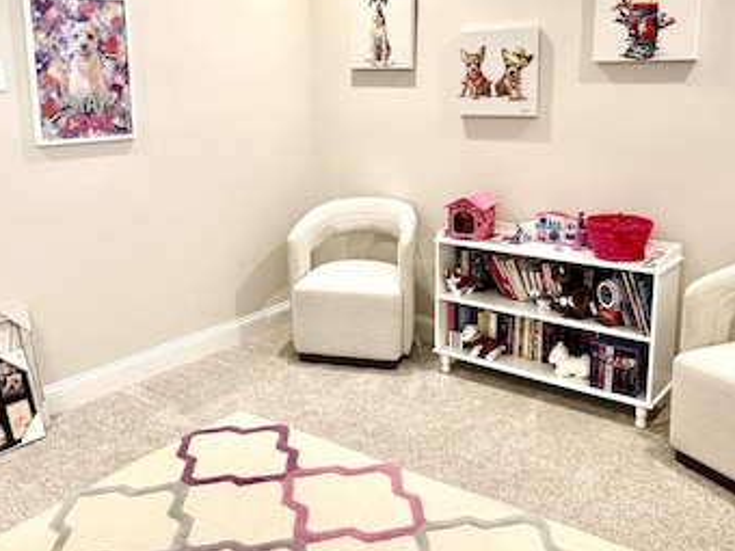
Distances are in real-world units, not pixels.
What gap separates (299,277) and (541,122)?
1.35 metres

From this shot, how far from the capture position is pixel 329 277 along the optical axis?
3418 mm

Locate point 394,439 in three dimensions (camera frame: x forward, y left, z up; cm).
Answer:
(278, -10, -62)

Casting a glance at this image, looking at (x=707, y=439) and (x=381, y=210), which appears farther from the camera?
(x=381, y=210)

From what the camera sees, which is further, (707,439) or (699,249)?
(699,249)

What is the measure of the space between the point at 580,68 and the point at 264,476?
2110 millimetres

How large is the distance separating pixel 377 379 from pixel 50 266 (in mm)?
1524

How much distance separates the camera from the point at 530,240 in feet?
10.3

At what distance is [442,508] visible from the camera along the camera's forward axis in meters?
2.35

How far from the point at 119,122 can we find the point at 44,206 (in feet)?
1.63

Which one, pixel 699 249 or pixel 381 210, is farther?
pixel 381 210

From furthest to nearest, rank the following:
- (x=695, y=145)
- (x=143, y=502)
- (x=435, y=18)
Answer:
(x=435, y=18) > (x=695, y=145) > (x=143, y=502)

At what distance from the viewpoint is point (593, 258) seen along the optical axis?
2872 mm

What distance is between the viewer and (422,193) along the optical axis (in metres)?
3.66

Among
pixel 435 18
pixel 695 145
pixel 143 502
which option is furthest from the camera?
pixel 435 18

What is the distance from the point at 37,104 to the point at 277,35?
4.69ft

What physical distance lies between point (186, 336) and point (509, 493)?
70.2 inches

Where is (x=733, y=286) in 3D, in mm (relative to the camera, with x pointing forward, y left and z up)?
(2628, -1303, -27)

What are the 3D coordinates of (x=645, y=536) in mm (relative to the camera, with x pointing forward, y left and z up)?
(2245, -819, -767)

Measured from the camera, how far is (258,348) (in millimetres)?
3697

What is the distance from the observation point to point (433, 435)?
282cm

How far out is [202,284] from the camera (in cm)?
356

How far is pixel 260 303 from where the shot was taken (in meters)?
3.92
